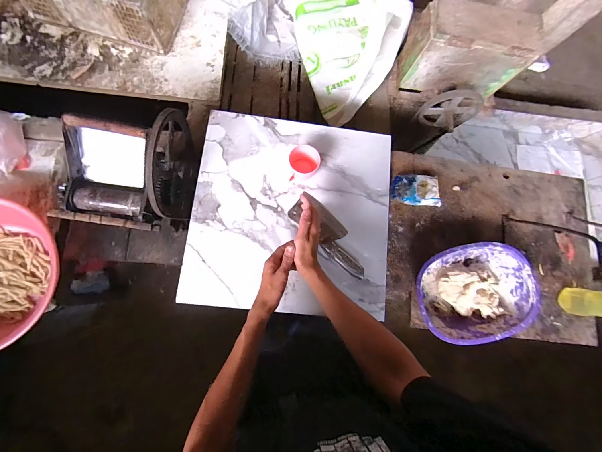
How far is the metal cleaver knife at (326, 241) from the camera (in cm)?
68.1
